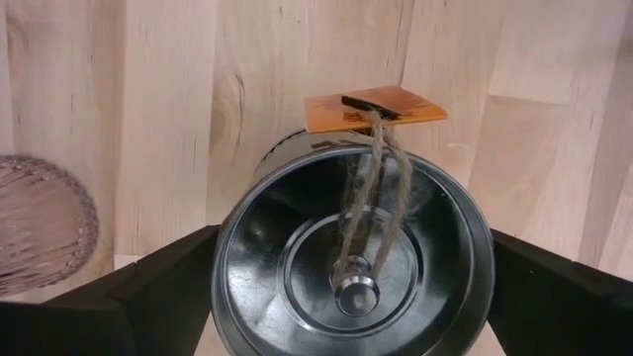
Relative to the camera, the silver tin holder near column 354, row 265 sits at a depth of 8.8 centimetres.
